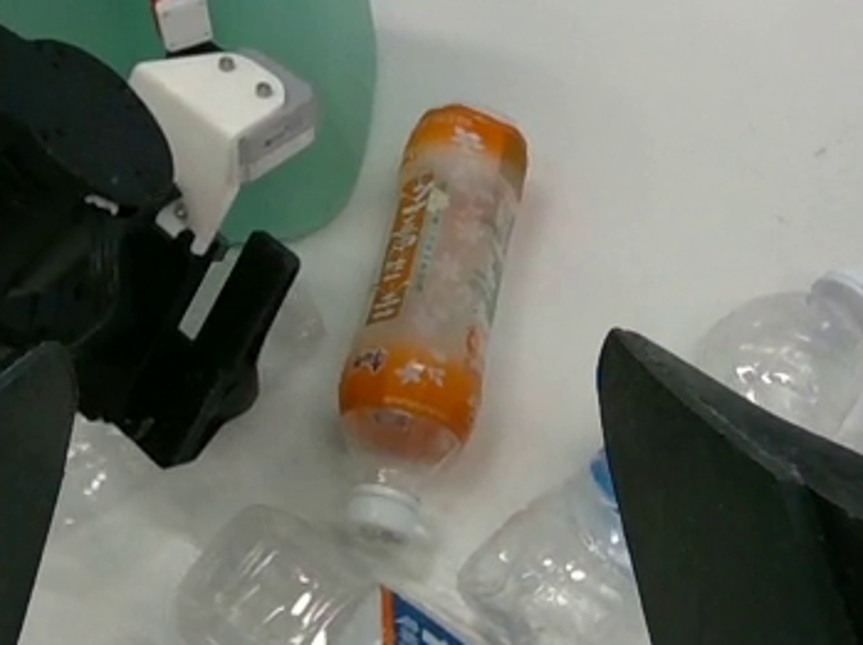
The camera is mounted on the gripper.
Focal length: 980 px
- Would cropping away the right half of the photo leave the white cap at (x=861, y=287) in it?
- no
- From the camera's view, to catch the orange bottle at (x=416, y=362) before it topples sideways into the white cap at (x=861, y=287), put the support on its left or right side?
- right
